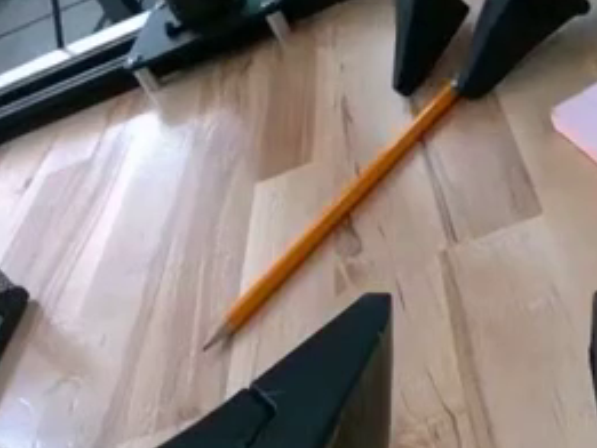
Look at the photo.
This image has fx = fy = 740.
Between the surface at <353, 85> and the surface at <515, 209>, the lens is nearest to the surface at <515, 209>.
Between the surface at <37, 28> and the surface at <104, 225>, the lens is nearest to the surface at <104, 225>.
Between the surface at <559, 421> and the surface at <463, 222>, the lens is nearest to the surface at <559, 421>.
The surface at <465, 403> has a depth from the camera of 23.4 cm.
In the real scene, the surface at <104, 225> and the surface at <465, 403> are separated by 27.4 cm, point to point.
